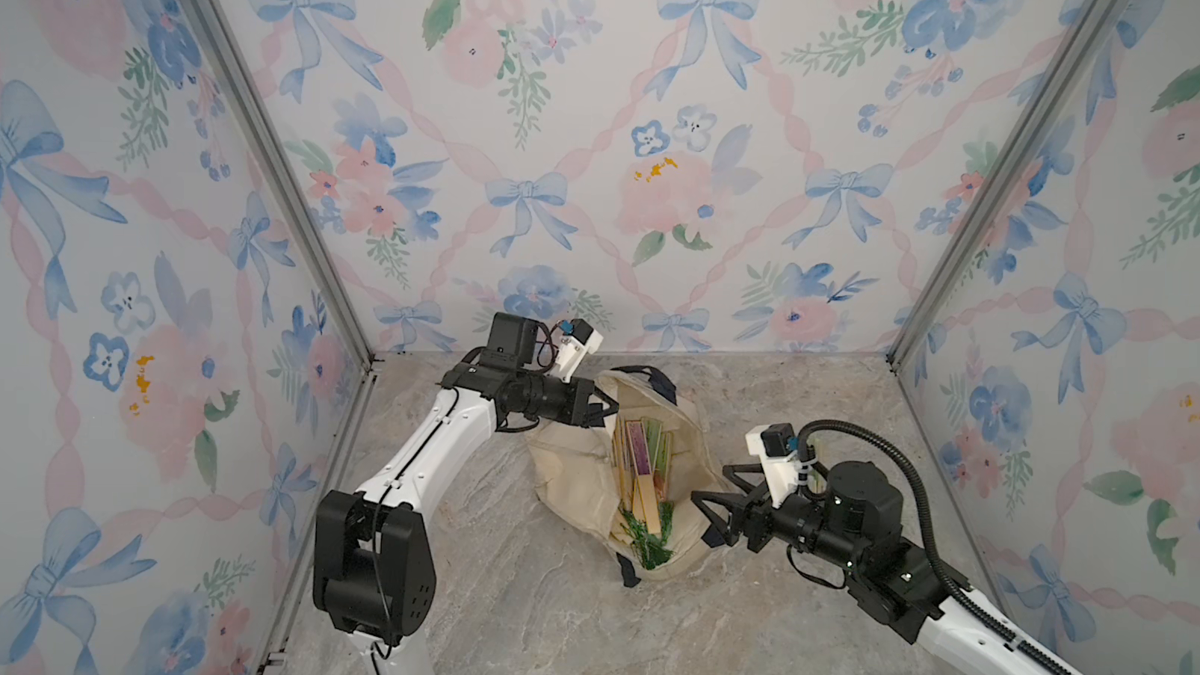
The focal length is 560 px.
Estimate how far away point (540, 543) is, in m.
0.96
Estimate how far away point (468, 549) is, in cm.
95.1
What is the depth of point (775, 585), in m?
0.91
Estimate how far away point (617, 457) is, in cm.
100.4
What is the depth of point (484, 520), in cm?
98.5
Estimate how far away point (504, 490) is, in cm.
102.3
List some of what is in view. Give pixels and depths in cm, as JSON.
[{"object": "green fan in bag", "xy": [653, 549], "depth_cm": 92.2}]
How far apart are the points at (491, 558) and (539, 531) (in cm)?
9.3
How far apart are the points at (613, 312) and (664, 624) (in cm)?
63.8
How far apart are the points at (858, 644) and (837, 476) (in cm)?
42.9
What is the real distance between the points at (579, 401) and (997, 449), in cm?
75.5
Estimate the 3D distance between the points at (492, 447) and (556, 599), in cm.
32.9
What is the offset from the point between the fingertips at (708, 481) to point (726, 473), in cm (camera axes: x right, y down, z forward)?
2.9, -0.8, 2.3
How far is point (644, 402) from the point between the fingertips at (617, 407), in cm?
4.1
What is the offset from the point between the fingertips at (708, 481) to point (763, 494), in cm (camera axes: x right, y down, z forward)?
4.9, 0.5, -7.9
